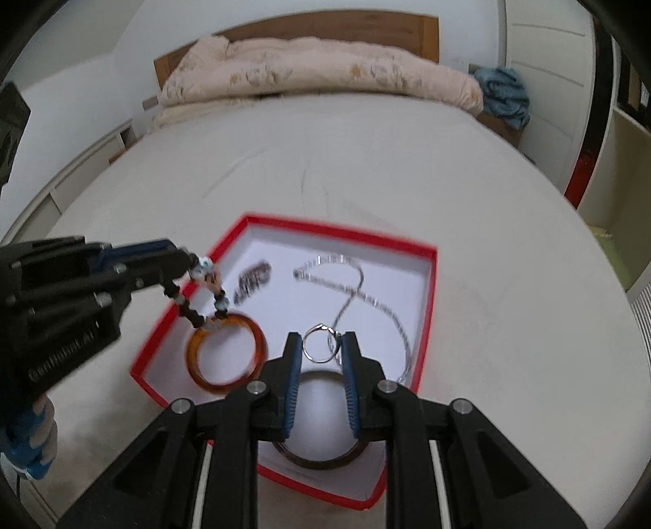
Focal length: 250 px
1. which one closer to camera, the spot at pixel (331, 185) or the spot at pixel (409, 414)? Reply in plain English.
The nearer one is the spot at pixel (409, 414).
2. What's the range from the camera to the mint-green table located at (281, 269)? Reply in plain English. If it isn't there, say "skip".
skip
3. How much farther from the viewer is the pale beige sheet located at (407, 171) than the spot at pixel (368, 288)? Reply in plain English. If it isn't there, say "skip".
I'd say 153 millimetres.
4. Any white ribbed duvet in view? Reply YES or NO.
NO
5. Give the pixel coordinates of the rolled floral cream duvet. If it isn't there, say "skip".
(317, 77)
